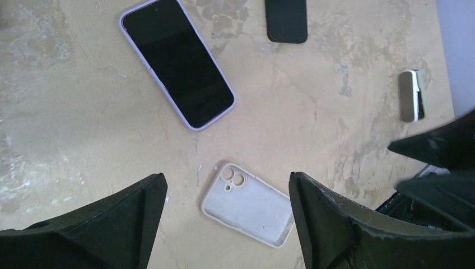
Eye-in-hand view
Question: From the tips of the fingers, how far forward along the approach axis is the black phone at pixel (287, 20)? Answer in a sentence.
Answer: Measured along the approach axis, the fingertips are short of the black phone at pixel (287, 20) by 282 millimetres.

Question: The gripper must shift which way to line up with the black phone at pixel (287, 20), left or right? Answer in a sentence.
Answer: With respect to the fingers, the black phone at pixel (287, 20) is located on the right.

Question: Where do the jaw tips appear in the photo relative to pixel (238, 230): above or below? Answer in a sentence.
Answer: In the photo, the jaw tips are above pixel (238, 230).

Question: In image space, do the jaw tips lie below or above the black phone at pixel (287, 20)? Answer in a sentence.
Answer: The jaw tips appear below the black phone at pixel (287, 20) in the frame.

